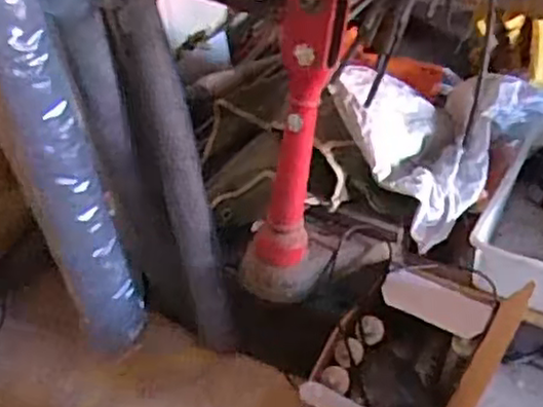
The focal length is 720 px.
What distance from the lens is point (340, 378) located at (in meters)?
1.115

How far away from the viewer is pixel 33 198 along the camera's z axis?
1.108 meters

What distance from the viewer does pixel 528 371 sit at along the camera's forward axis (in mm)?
1330

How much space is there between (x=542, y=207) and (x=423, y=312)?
1.630 feet

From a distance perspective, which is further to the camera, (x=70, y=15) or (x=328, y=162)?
(x=328, y=162)

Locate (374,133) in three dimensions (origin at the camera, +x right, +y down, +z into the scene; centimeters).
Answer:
(17.9, -12.3, 125.0)

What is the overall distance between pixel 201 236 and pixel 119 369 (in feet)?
0.838

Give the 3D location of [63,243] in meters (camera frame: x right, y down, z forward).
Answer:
(-0.324, 0.061, 1.141)

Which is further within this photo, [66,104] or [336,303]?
[336,303]

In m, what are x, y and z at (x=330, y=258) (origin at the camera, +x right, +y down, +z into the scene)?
(0.095, 0.089, 1.168)

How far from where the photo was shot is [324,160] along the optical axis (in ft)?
4.036

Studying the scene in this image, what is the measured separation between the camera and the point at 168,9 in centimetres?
156.1

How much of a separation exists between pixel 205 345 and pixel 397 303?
331 mm

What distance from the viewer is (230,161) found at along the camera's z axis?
4.474 ft

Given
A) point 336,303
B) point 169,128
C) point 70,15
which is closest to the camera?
point 70,15

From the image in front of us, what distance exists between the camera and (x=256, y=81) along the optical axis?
60.44 inches

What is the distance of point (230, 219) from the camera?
1277 mm

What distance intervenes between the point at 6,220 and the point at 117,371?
0.342 m

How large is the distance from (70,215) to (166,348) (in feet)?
0.940

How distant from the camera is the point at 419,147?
4.401 feet

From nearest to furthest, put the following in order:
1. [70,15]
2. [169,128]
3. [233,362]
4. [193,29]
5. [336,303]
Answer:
[70,15] < [169,128] < [233,362] < [336,303] < [193,29]

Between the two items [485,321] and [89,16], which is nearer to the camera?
[89,16]

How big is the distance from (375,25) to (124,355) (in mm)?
700
